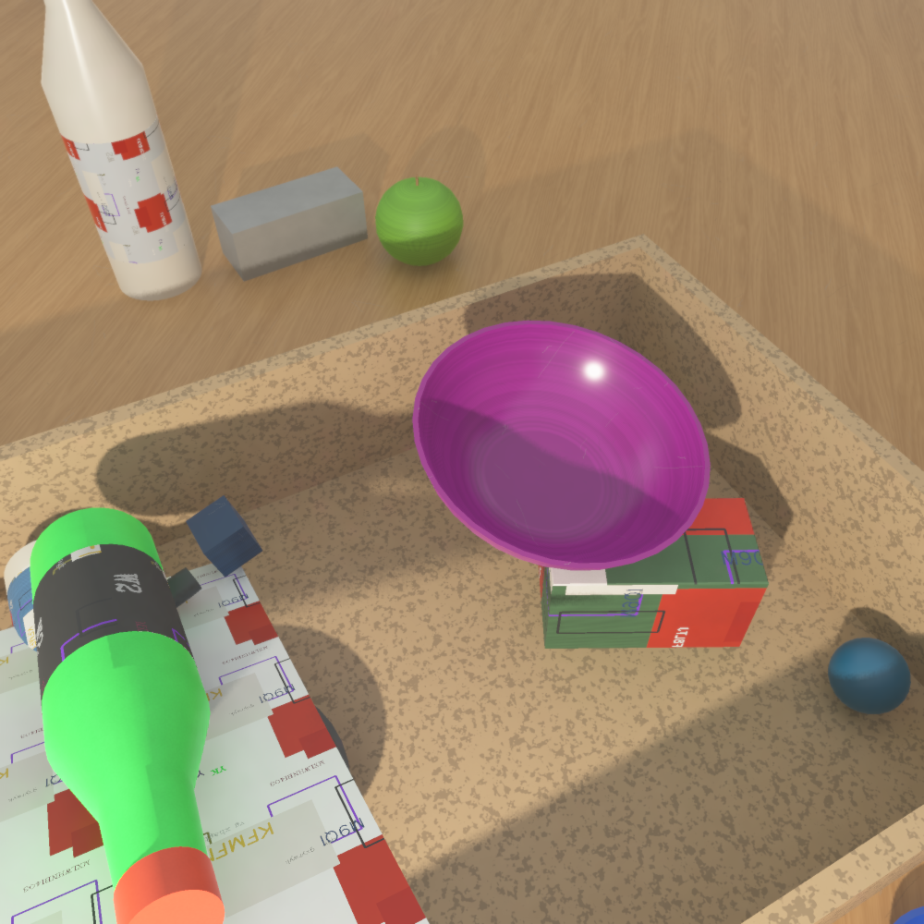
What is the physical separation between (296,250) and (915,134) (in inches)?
27.68

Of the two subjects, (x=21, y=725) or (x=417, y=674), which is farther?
(x=417, y=674)

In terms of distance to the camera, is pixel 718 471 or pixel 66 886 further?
pixel 718 471

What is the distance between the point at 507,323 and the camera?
506 mm

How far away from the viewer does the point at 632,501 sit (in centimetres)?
49.6

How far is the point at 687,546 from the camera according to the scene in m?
0.484

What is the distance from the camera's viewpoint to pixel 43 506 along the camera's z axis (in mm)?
508

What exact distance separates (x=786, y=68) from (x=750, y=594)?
2.796 feet

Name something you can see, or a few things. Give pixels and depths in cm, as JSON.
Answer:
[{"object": "block", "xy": [224, 536], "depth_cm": 47.3}]

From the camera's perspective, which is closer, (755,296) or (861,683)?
(861,683)

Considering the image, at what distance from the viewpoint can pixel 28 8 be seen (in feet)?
4.004

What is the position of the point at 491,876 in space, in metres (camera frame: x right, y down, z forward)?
(0.015, 0.214, 0.435)

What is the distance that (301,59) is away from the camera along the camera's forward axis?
1.096 meters

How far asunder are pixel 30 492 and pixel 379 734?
0.817 feet

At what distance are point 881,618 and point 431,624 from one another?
0.906ft

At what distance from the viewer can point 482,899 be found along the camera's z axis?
428 mm

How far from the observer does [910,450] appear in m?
0.631

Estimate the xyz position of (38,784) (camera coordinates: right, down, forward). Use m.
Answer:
(-0.176, 0.134, 0.350)
